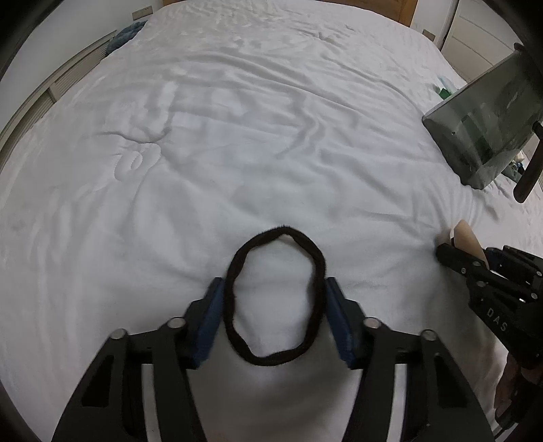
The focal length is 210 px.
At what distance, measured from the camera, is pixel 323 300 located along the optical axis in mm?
93

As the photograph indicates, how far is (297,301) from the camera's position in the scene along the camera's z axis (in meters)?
0.092

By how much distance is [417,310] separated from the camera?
0.298 ft

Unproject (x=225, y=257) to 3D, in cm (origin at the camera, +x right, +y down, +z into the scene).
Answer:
(-2.2, 1.3, 9.8)

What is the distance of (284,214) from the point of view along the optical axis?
11.0cm

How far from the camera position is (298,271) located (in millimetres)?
98

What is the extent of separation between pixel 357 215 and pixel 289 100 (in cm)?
11.8

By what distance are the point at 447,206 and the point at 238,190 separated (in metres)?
0.161

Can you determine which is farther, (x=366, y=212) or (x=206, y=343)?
(x=366, y=212)

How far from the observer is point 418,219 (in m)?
0.115

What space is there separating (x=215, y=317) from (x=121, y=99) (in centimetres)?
25.5

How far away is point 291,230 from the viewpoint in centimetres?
10.5

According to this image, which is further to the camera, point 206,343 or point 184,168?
point 184,168

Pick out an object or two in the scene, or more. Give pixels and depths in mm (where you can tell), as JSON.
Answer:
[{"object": "bed", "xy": [238, 143], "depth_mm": 129}, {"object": "black hair band", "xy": [319, 272]}]

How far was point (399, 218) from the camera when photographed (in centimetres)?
11.4

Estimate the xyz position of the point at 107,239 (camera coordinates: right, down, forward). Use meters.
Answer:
(-0.097, 0.005, 0.096)

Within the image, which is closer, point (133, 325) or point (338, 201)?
point (133, 325)

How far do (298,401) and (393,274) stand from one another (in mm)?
82
